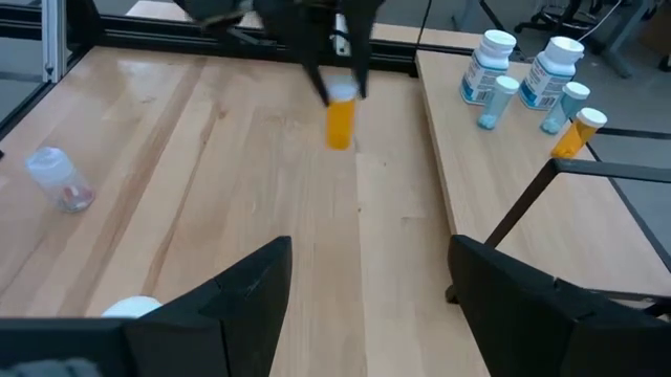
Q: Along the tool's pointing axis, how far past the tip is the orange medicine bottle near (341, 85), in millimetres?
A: 179 mm
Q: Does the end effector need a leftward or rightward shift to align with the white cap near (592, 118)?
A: Right
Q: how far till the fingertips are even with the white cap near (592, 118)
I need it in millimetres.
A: 259 mm
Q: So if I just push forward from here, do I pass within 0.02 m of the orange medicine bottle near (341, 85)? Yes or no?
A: No
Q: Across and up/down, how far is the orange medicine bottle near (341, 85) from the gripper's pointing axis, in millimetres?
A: Left 8 mm, then up 40 mm
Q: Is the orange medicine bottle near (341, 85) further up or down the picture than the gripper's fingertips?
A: Up
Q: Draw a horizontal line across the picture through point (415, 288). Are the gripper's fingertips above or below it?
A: Above
